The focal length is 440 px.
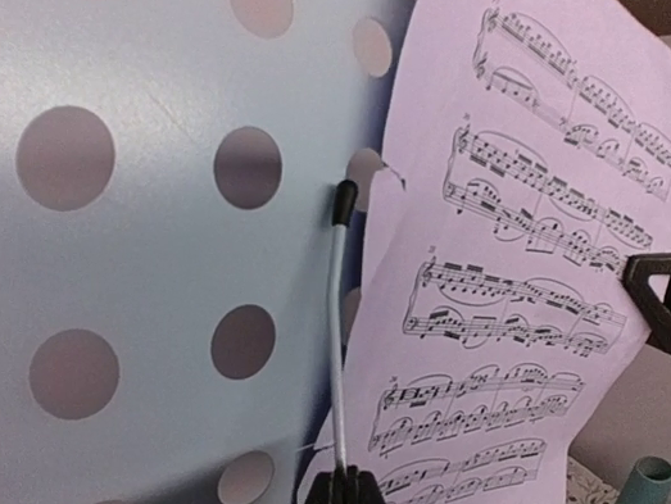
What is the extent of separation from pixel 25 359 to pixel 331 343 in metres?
0.081

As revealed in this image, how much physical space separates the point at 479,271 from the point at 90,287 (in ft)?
0.423

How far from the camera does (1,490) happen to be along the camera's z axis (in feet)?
0.207

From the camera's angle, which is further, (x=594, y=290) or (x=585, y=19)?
(x=594, y=290)

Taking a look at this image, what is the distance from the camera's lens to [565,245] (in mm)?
172

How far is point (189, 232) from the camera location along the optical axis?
0.310ft

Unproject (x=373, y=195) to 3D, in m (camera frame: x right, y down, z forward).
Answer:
(0.012, -0.017, 0.133)

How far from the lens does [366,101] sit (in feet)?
0.414

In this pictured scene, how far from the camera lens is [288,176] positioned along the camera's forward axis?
112 mm

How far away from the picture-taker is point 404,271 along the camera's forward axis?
0.144 metres

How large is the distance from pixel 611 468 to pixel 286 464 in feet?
3.221

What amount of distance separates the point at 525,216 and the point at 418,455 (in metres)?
0.111

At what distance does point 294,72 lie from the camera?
10.7 cm

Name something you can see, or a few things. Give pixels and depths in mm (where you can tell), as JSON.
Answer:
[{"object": "pale-blue music stand", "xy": [130, 286], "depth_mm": 85}, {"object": "silver page-retainer wire", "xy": [338, 337]}, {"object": "sheet-music page", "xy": [527, 260], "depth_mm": 165}]

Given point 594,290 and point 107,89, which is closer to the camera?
point 107,89

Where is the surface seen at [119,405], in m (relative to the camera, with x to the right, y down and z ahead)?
(-0.048, 0.034, 0.085)

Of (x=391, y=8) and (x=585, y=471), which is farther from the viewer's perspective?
(x=585, y=471)

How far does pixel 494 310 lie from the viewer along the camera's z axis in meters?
0.167
